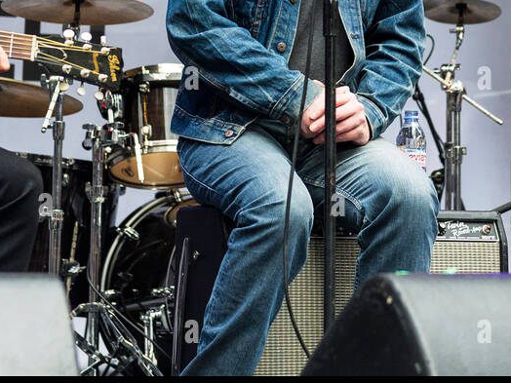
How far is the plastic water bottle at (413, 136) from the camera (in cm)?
601.6
